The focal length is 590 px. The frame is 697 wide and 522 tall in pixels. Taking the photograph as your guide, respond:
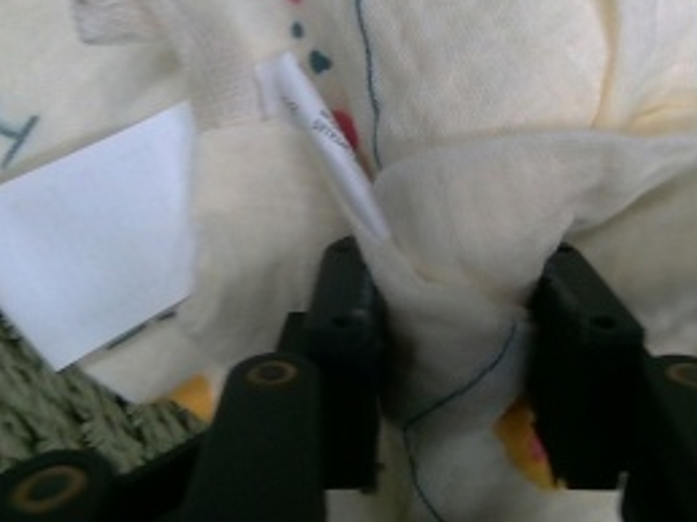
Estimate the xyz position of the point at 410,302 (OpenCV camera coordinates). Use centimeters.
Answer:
(0.9, 0.6, 8.7)

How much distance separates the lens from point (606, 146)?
0.276 ft

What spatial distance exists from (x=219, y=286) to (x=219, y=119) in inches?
1.11

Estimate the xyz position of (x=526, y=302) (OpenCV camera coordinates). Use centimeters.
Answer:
(2.7, 0.6, 8.8)

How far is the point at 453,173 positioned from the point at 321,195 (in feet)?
0.079

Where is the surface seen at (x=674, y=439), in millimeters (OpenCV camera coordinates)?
(34, 19, 59)

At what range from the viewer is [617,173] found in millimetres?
87

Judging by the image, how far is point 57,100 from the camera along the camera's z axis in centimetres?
9.9

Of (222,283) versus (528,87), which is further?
(222,283)

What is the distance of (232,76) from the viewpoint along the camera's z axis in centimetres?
9.5

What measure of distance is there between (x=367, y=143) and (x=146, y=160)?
38mm

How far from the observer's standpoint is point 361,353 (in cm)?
7.6

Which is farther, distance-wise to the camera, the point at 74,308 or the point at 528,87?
the point at 74,308

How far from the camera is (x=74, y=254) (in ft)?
0.339

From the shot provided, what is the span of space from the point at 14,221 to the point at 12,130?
1.5 cm

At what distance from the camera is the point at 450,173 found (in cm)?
8.5

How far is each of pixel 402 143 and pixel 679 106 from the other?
44 mm

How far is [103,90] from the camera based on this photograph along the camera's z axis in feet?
0.325

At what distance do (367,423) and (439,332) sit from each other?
18mm

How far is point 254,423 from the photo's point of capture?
6.3 centimetres
